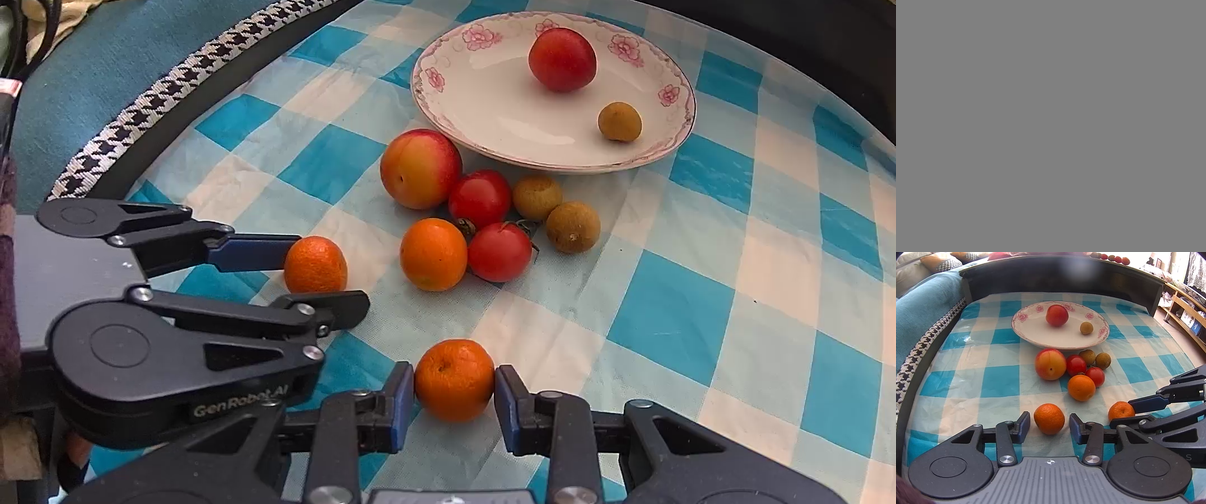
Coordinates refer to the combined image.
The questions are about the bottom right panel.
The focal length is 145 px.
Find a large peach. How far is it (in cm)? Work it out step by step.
Pixel: (1050, 364)
Edges: (1034, 364), (1066, 364)
Apparent size = 1066 - 1034 = 32 px
Physical size ≈ 4.2 cm
Distance from the camera = focal length × physical size / apparent size = 145 × 4.2 / 32 = 19.0 cm
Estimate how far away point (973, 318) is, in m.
0.304
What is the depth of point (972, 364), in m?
0.220
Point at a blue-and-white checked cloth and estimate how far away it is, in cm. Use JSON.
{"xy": [1000, 378], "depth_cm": 20.7}
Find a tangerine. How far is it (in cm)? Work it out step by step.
Pixel: (1049, 419)
Edges: (1037, 407), (1060, 430)
Apparent size = √((1060 - 1037)² + (430 - 407)²) = 33 px
Physical size ≈ 3.3 cm
Distance from the camera = focal length × physical size / apparent size = 145 × 3.3 / 33 = 14.5 cm
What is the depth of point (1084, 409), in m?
0.182
